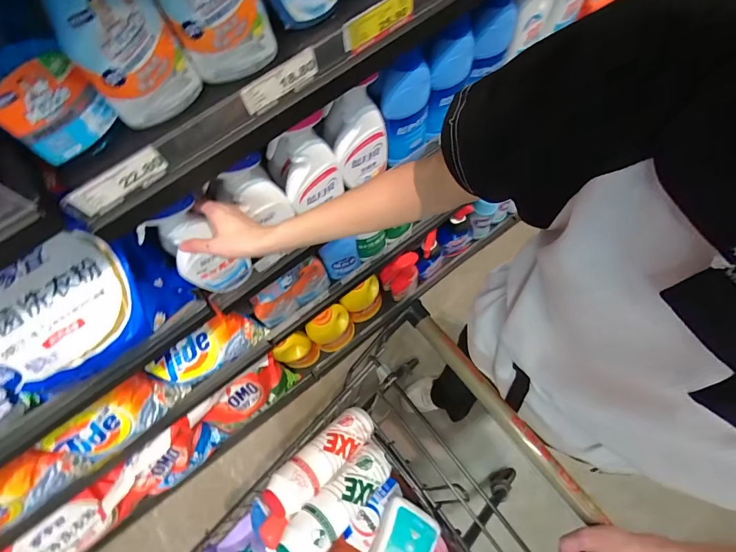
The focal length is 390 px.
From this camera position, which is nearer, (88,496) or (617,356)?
(617,356)

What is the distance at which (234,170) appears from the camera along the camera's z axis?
1.607 ft

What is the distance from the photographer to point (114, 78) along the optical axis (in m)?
0.373

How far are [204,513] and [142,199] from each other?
1.343m

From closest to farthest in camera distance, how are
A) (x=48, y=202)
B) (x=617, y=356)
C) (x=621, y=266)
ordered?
(x=621, y=266), (x=617, y=356), (x=48, y=202)

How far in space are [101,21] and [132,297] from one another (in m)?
0.326

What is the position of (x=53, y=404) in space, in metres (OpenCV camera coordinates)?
(-0.484, 0.198, 0.596)

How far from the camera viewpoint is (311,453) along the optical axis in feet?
2.123

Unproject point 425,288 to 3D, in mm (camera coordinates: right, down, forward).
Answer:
(202, 45, 1356)

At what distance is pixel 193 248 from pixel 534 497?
51.52 inches

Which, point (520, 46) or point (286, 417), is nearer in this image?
point (520, 46)

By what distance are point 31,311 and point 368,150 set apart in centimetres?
51.2

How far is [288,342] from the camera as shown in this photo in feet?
3.474

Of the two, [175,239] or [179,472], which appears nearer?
[175,239]

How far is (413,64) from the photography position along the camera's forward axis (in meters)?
0.547

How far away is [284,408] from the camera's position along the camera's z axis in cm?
137.6

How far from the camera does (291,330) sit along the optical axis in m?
0.979

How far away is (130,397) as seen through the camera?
2.556 ft

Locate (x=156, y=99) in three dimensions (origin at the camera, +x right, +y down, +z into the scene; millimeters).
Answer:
(-225, -188, 412)

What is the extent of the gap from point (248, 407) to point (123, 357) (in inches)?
23.33

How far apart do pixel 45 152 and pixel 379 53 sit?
14.68 inches

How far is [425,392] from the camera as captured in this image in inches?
51.63

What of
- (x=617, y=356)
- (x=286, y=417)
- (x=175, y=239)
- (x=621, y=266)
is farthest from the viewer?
(x=286, y=417)
